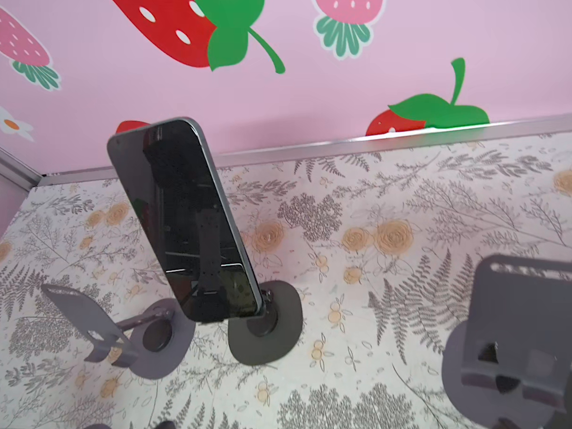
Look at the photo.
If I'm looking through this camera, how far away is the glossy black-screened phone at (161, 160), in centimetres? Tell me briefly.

The camera sees the glossy black-screened phone at (161, 160) at a depth of 21.6 cm.

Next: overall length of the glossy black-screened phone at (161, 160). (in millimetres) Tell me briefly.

A ruler laid along the glossy black-screened phone at (161, 160) would read about 146 mm.

